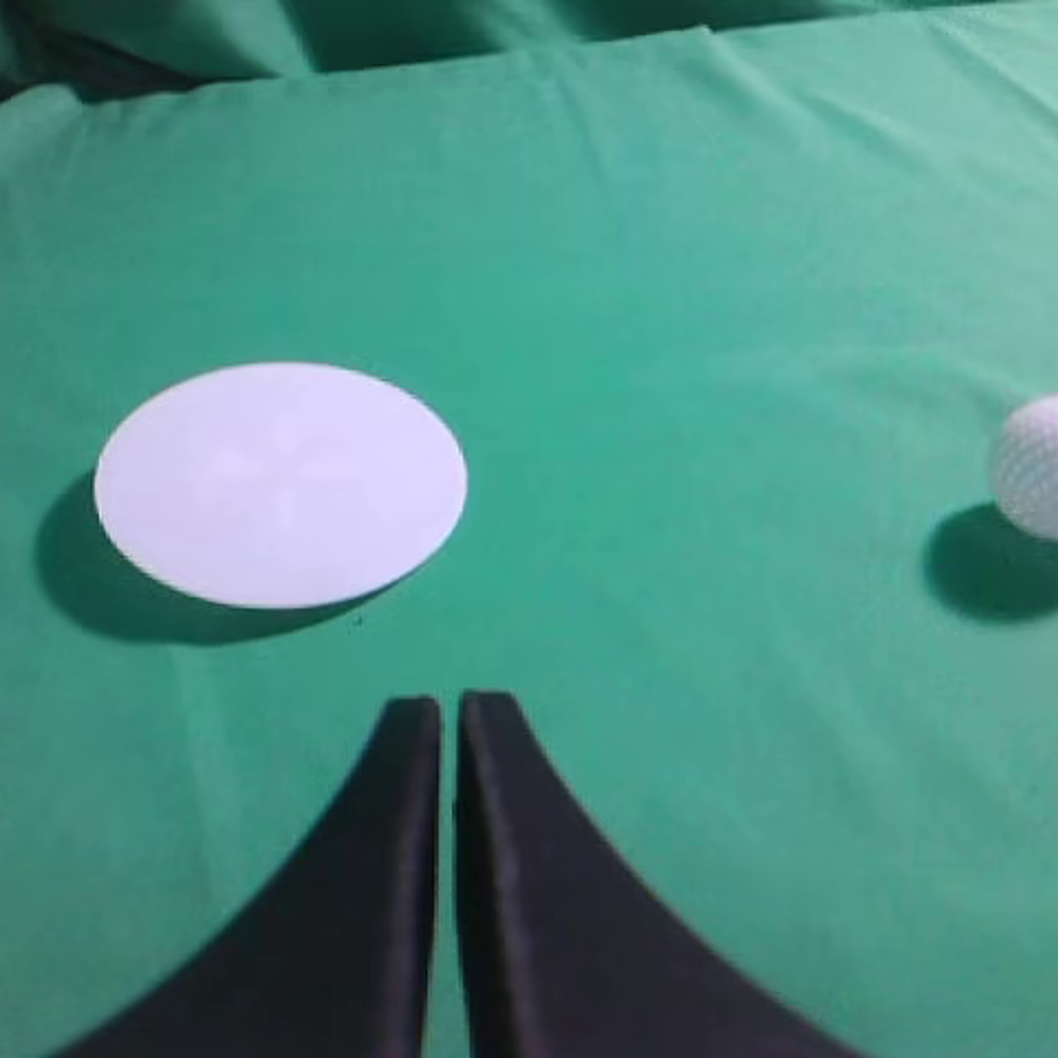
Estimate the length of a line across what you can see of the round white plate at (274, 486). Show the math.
Actual size ≈ 11.9 cm
Opposite edges: (95, 486), (466, 486)
Size in pixels = 466 − 95 = 371 px
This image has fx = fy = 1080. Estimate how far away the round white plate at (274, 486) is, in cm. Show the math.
Depth = focal length × actual size ÷ size in pixels = 1080 × 11.9 ÷ 371 = 34.6 cm
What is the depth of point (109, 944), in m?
0.242
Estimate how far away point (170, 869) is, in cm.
25.6
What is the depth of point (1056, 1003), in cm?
22.0
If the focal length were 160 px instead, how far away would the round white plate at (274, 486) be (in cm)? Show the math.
Depth = focal length × actual size ÷ size in pixels = 160 × 11.9 ÷ 371 = 5.1 cm
